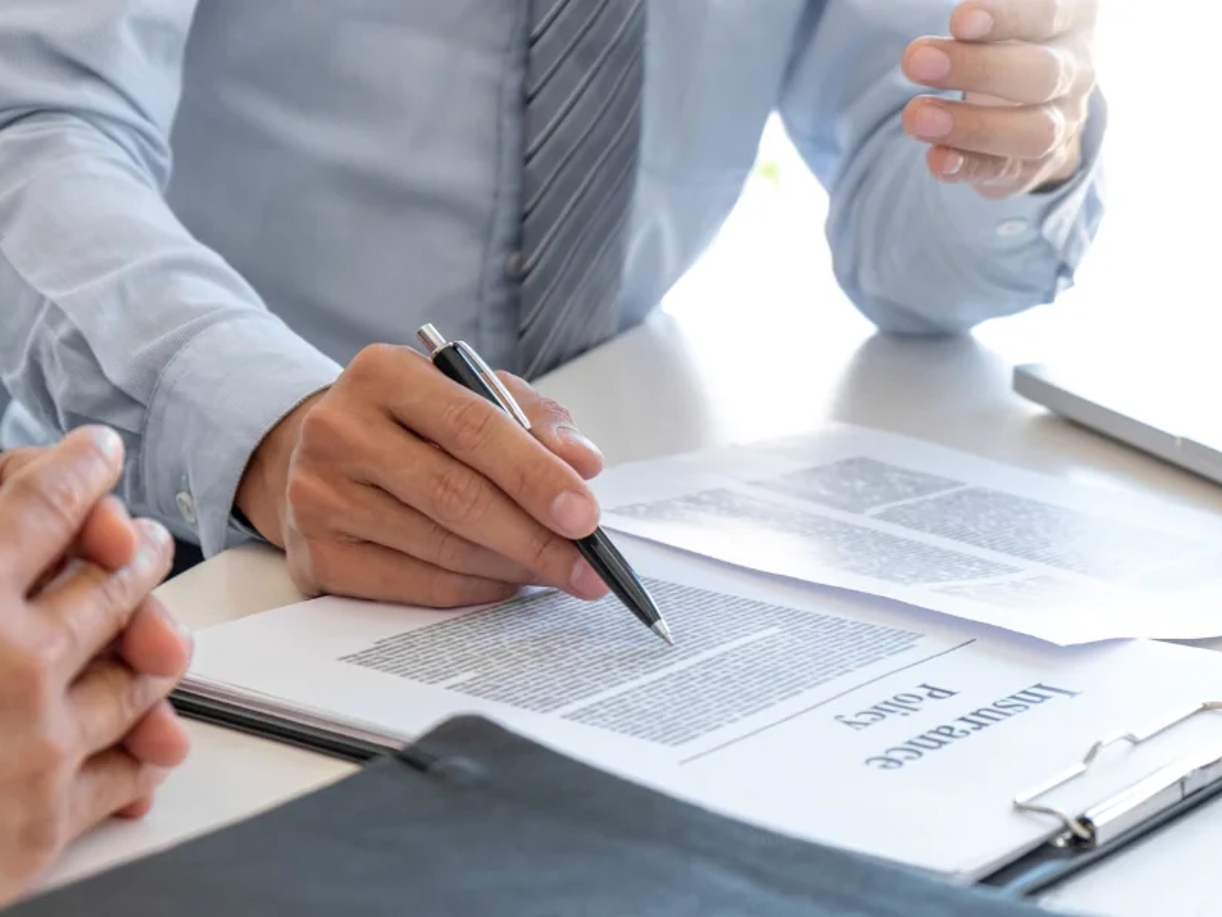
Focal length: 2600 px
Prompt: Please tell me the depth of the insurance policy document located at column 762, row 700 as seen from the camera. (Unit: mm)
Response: 750 millimeters

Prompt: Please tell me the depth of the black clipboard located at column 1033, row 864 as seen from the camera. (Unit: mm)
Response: 684 millimeters

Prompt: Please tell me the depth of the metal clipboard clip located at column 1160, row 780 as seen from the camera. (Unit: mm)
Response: 707 millimeters

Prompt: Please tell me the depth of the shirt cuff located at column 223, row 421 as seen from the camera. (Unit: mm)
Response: 938 millimeters

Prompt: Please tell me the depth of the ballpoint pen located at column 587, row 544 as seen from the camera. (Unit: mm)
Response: 820 millimeters

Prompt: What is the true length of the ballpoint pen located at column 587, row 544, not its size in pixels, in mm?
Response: 133 millimeters

